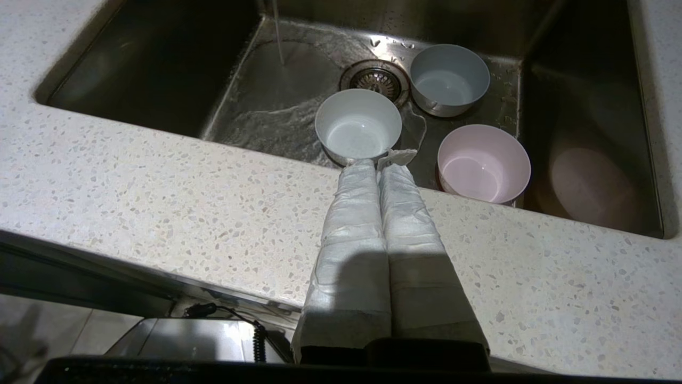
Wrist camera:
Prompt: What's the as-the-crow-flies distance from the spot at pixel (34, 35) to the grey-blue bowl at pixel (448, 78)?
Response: roughly 53.5cm

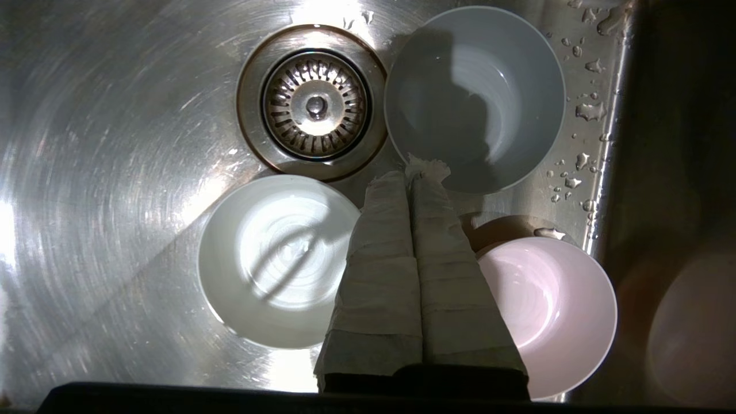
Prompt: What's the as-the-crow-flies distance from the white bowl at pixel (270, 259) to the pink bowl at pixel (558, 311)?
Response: roughly 25.2cm

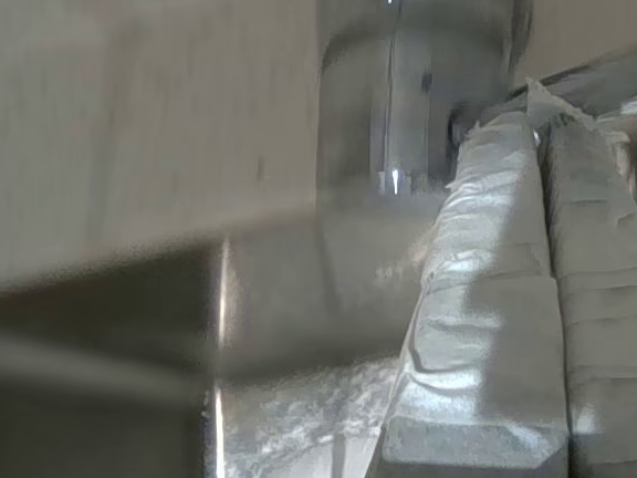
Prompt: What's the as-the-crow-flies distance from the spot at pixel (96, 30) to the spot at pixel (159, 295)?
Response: roughly 9.8cm

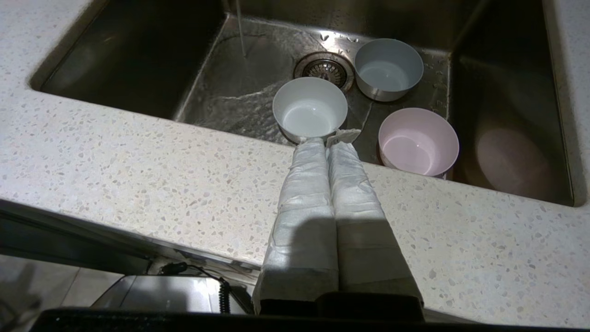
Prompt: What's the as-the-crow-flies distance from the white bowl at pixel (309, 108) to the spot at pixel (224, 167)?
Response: roughly 33.0cm

